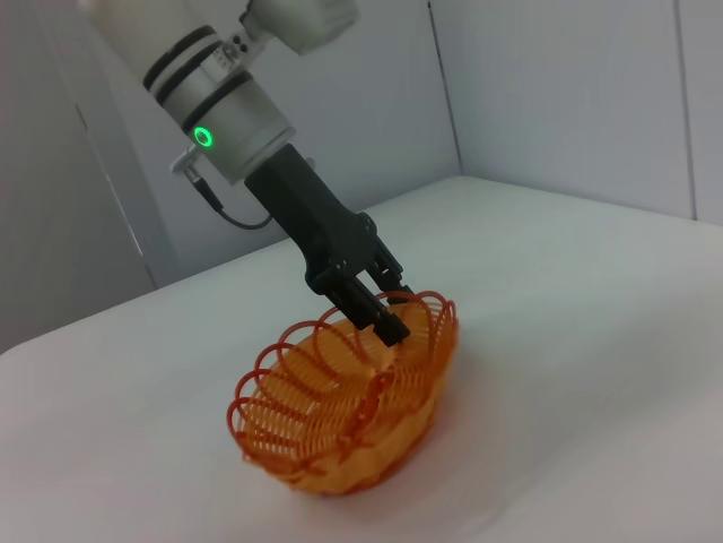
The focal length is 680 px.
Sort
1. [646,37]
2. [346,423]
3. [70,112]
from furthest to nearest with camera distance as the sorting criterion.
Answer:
1. [70,112]
2. [646,37]
3. [346,423]

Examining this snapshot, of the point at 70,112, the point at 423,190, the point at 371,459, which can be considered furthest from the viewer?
the point at 70,112

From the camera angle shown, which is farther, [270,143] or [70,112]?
[70,112]

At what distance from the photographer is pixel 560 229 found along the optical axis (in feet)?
2.13

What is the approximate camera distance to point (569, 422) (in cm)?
38.2

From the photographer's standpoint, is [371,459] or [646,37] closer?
[371,459]

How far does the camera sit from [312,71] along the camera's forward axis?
0.83 m

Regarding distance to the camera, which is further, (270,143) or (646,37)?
(646,37)

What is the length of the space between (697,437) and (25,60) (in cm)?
103.3

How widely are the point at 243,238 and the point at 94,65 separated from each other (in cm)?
25.9

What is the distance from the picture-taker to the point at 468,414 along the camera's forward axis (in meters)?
0.41

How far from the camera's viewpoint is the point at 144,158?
31.73 inches

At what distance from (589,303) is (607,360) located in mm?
80

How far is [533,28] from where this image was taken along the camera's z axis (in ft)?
2.25

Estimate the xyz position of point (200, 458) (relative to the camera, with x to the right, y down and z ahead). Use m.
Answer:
(-0.109, 0.121, 0.447)

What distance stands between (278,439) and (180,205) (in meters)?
0.50

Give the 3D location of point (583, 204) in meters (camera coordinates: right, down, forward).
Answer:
(0.218, -0.070, 0.697)

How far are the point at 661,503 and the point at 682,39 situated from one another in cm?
37.0

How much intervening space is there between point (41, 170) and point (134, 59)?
807mm

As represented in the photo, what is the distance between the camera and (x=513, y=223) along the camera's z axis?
2.301 feet

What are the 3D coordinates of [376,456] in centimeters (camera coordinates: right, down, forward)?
(0.4, 9.1, 34.2)

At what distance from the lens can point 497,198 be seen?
792 mm

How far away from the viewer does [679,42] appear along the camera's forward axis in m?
0.53
